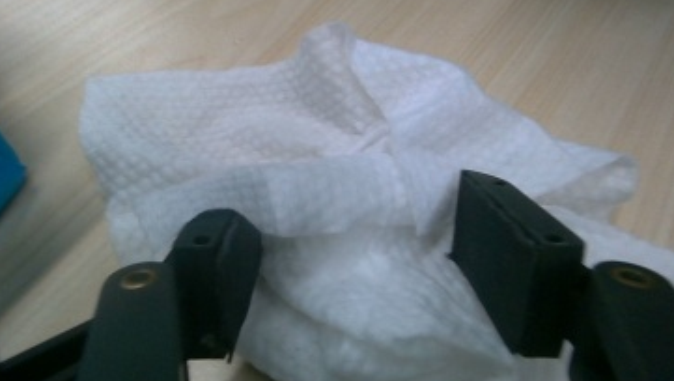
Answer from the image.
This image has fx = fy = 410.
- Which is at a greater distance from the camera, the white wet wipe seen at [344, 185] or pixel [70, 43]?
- Pixel [70, 43]
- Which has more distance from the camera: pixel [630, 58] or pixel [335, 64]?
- Pixel [630, 58]
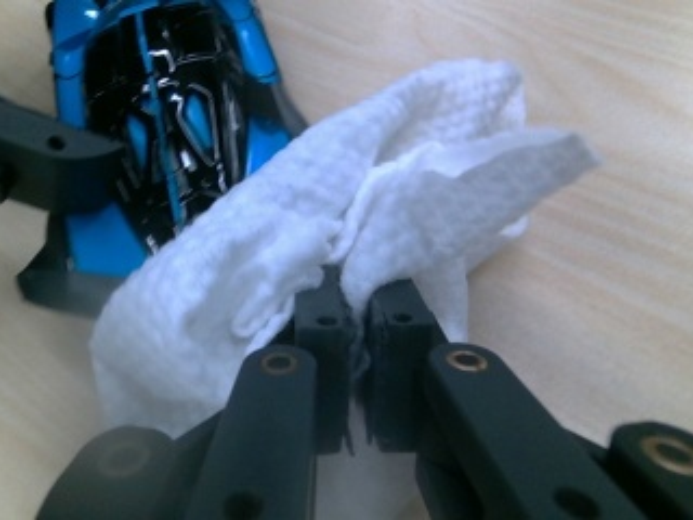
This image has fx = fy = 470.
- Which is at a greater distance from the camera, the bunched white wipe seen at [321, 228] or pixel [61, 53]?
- Pixel [61, 53]
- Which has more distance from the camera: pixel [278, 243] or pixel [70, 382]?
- Pixel [70, 382]
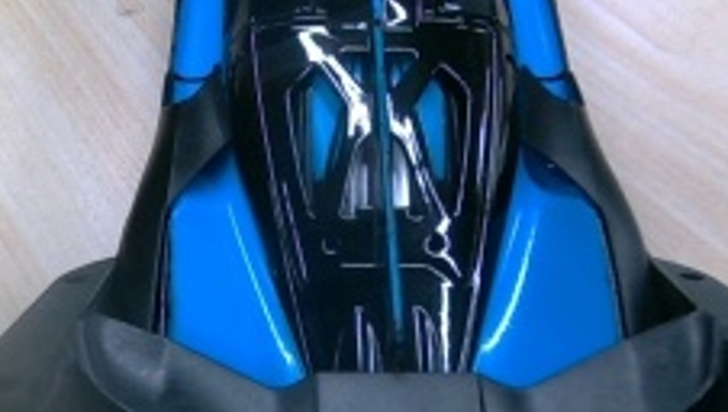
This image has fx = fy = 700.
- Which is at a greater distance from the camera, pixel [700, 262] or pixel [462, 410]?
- Pixel [700, 262]
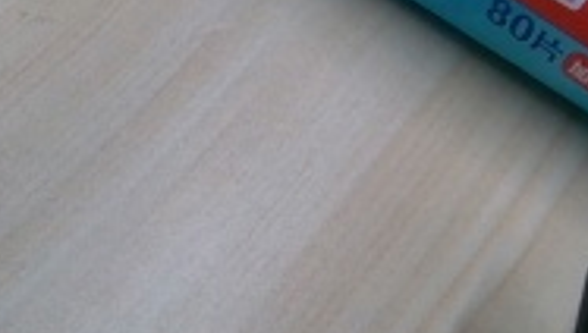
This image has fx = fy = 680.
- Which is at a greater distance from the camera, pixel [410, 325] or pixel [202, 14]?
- Pixel [202, 14]
